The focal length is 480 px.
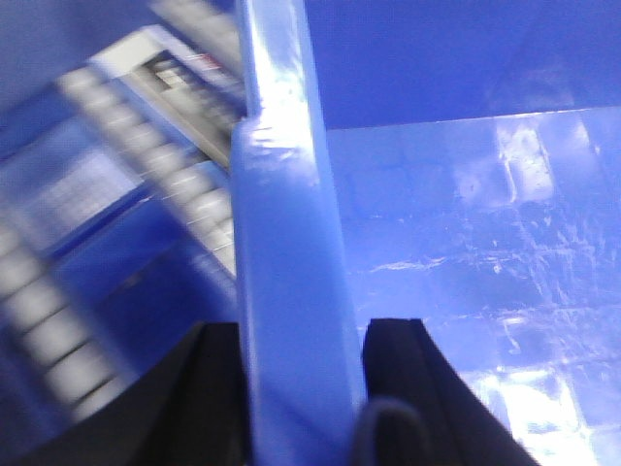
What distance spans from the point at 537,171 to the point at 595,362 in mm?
118

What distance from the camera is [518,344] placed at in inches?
10.62

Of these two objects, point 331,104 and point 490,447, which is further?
point 331,104

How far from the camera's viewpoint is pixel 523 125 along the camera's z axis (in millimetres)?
323

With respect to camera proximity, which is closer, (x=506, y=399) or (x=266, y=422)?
(x=266, y=422)

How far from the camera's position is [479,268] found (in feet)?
0.93

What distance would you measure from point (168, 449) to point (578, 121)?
0.34 metres

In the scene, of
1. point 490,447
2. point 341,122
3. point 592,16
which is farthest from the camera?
point 341,122

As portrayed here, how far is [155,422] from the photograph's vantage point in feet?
0.24

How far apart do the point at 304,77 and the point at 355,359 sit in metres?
0.07

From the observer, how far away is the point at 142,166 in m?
0.47

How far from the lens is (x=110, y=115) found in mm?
491

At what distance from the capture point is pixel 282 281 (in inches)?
4.00

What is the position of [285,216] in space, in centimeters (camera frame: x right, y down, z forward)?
(-0.3, 0.1, 10.9)

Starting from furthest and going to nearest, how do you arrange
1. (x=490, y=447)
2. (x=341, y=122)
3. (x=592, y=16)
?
(x=341, y=122) → (x=592, y=16) → (x=490, y=447)

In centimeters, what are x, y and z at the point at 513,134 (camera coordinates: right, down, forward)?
(14.2, -5.2, 32.0)

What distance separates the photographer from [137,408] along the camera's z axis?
78mm

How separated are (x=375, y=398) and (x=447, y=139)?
258 millimetres

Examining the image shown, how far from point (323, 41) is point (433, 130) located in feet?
0.38

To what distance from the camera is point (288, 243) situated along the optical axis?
10.6 cm

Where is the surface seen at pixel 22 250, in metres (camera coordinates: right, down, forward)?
(-0.243, 0.034, 0.425)

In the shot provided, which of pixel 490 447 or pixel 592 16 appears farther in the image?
pixel 592 16

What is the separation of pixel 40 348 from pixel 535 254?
35.8 cm
